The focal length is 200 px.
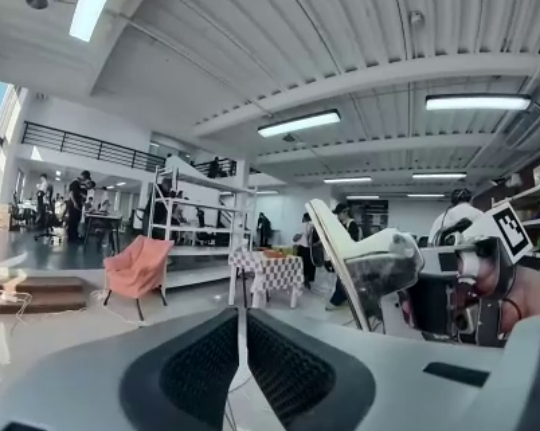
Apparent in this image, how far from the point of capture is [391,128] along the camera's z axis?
2864 millimetres

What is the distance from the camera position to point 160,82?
2007 millimetres

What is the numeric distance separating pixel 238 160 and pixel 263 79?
2.392 meters

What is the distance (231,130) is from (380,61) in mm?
2577

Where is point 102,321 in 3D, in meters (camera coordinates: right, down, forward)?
(-1.655, 1.109, 1.514)

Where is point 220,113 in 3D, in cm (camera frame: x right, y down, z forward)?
(-73.1, -158.1, 284.0)

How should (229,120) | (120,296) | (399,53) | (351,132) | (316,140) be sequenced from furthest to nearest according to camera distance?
(316,140)
(351,132)
(229,120)
(120,296)
(399,53)

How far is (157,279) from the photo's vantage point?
2098 millimetres

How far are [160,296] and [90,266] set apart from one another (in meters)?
1.157

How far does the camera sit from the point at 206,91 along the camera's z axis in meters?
2.272

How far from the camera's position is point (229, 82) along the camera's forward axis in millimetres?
2066

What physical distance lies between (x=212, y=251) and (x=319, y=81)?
9.515ft

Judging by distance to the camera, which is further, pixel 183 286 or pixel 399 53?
pixel 183 286

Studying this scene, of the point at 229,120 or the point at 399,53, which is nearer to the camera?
the point at 399,53

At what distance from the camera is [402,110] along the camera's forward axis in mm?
2351

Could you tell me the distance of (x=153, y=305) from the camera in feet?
7.121

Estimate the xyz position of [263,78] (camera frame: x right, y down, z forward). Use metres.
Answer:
(-0.037, -1.562, 2.036)

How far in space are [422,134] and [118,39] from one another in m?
4.323

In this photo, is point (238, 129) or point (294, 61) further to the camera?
point (238, 129)

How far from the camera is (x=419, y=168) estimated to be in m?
4.426

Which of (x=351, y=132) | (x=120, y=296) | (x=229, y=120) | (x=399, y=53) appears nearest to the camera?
(x=399, y=53)

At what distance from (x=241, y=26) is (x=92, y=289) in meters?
3.505

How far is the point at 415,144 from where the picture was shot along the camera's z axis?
298.8 centimetres
